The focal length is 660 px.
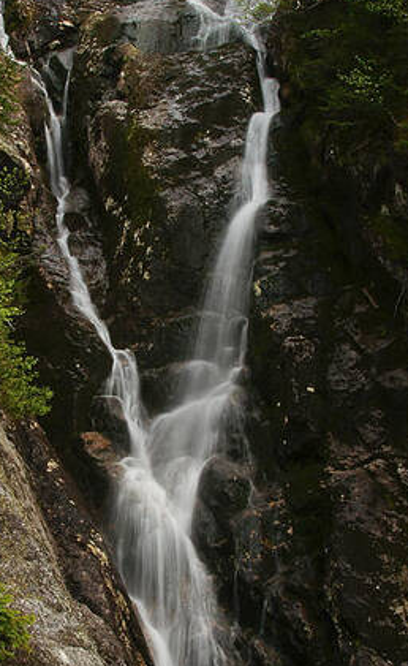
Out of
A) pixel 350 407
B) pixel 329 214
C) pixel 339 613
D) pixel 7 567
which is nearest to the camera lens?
pixel 7 567

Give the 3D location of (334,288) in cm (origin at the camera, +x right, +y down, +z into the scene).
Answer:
(252, -85, 1321)

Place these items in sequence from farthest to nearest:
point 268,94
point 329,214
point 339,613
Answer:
1. point 268,94
2. point 329,214
3. point 339,613

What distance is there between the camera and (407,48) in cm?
1394

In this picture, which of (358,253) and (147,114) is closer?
(358,253)

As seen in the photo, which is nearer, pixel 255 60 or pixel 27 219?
pixel 27 219

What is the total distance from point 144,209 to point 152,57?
17.2ft

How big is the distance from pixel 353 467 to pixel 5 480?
5.78 m

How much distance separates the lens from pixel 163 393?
42.7ft

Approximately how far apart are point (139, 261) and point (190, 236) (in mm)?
1230

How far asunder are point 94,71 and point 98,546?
12.6m

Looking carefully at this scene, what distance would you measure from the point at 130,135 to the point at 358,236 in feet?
19.7

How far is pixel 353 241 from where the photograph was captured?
1342 cm

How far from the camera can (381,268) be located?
500 inches

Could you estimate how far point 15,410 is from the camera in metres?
9.98

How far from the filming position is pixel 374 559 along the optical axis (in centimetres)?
1023

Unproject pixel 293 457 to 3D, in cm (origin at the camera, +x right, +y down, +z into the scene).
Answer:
(155, 221, 1169)

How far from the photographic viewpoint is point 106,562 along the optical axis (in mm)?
10245

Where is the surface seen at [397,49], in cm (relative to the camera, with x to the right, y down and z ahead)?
(391, -576, 1408)

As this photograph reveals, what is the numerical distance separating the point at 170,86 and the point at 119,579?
11918mm

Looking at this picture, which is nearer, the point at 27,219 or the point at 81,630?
the point at 81,630

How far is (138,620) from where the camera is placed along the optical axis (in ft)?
33.8

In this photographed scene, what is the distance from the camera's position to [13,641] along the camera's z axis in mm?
5977
